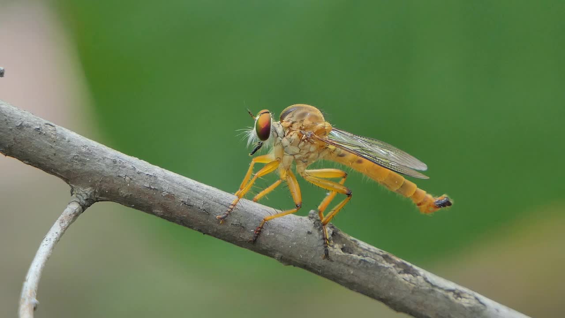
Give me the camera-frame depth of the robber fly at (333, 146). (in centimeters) ~5.9 centimetres
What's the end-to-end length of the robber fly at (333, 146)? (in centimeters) ~1.9 centimetres
